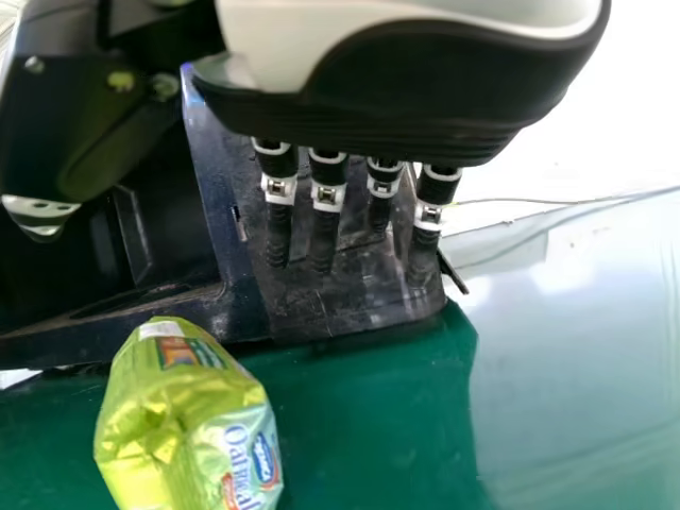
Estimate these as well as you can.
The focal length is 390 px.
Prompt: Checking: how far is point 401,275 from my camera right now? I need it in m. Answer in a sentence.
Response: The picture puts point 401,275 at a depth of 0.235 meters.

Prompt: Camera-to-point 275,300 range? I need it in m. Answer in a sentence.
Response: Point 275,300 has a depth from the camera of 0.246 meters.

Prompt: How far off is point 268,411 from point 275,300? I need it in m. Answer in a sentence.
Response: The segment joining point 275,300 and point 268,411 has a length of 0.147 meters.

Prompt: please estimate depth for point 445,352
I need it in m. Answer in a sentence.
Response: Point 445,352 lies at roughly 0.205 meters from the camera.

